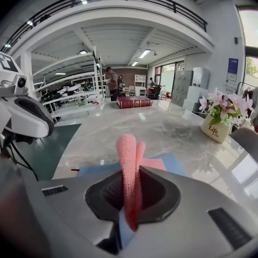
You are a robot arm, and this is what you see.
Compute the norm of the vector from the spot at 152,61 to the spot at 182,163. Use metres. The distance separating the spot at 152,61 and the spot at 182,163 is roughly 6.22 metres.
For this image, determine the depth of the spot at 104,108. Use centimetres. Looking through the camera, the spot at 104,108 is about 50 centimetres away.
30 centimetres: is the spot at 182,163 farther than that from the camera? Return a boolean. false
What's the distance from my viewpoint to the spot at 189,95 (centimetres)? In this image, the depth of the spot at 189,95 is roughly 206 centimetres.
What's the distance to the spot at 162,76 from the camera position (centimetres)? The depth of the spot at 162,76 is 409 centimetres.
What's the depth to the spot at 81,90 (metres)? In this image, the depth of the spot at 81,90 is roughly 1.75 metres.
